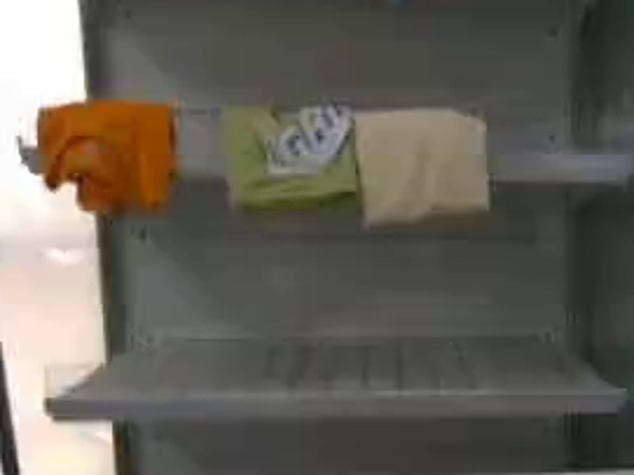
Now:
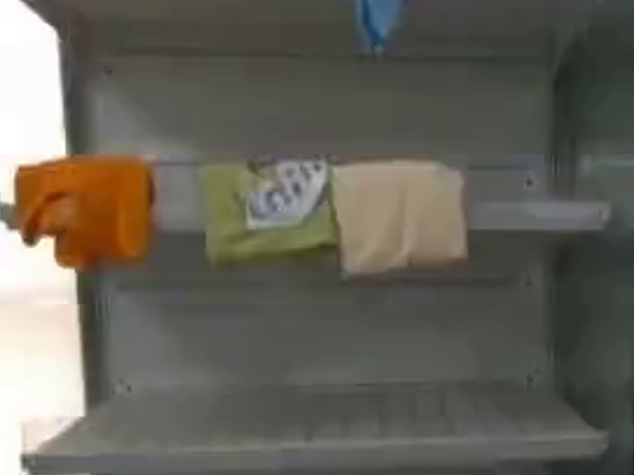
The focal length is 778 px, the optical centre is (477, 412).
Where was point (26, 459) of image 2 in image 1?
[50, 404]
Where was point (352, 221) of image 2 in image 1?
[373, 169]
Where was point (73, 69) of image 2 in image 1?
[93, 10]
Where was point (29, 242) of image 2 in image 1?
[51, 186]
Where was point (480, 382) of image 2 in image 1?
[498, 337]
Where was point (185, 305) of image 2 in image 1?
[205, 254]
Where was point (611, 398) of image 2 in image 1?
[630, 356]
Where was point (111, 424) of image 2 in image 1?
[132, 371]
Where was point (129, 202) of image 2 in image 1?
[151, 147]
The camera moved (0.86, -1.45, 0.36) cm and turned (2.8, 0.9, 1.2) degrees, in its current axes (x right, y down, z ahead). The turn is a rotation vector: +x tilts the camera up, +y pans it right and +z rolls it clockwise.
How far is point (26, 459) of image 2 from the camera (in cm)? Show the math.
In image 1: (50, 404)
Lens distortion: small
Corrected for the turn = (50, 404) rotated by (-2.8, -0.9, -1.2) degrees = (34, 451)
Parallax in x = 34 - 26 = 8 px, too small to triangulate
Estimated depth: about 116.2 cm
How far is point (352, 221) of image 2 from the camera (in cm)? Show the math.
In image 1: (373, 169)
Lens distortion: small
Corrected for the turn = (373, 169) rotated by (-2.8, -0.9, -1.2) degrees = (357, 212)
Parallax in y = 212 - 221 = -9 px, too small to triangulate
Estimated depth: about 113.3 cm
